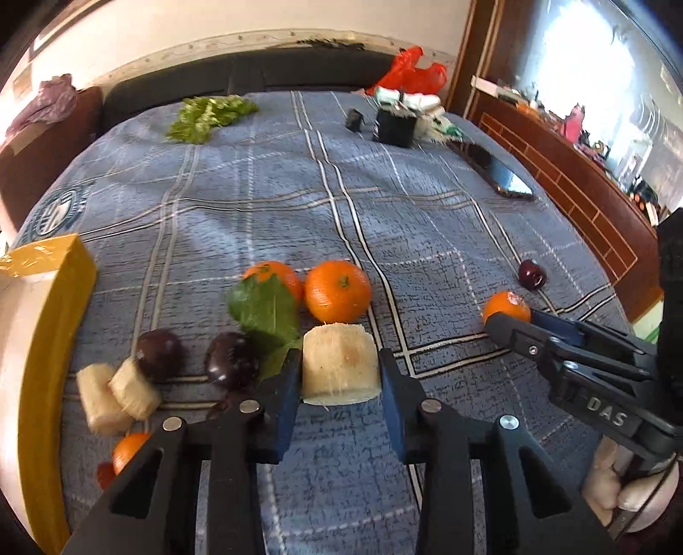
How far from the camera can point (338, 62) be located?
3.220 feet

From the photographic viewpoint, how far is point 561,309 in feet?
0.572

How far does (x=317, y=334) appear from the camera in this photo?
111mm

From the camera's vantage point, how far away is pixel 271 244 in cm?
18.0

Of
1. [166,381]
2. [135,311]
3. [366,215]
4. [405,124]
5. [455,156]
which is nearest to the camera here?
[166,381]

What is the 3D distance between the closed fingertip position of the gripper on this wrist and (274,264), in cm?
6.1

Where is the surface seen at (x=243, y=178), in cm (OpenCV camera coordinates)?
(-9.4, -10.7, 22.8)

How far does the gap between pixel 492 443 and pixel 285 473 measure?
9.2 cm

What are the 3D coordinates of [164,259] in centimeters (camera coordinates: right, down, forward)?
(-13.3, -2.1, 16.6)

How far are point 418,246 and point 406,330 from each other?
73mm

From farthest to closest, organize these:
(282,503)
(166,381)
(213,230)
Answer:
(213,230) > (166,381) > (282,503)

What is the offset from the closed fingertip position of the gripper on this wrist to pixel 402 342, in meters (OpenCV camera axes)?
(0.037, -0.002, 0.021)

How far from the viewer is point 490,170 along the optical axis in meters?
0.300

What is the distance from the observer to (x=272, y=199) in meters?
0.212

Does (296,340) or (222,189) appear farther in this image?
(222,189)

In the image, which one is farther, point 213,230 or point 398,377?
point 213,230

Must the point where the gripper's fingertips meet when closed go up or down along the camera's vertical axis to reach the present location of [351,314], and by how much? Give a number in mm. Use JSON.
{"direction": "up", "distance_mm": 20}

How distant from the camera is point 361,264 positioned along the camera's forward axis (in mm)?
177

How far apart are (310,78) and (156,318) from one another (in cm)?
137.8

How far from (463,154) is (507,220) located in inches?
5.91

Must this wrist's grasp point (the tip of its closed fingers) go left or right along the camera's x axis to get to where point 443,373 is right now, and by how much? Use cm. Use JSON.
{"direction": "right", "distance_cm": 6.1}

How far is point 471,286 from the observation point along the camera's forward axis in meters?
0.180

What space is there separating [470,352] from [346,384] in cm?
9.6

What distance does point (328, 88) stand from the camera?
1.055 metres

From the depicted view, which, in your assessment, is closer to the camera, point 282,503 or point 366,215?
point 282,503

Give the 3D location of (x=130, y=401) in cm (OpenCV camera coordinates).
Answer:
(-10.0, 5.4, 8.6)

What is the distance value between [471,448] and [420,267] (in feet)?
0.471
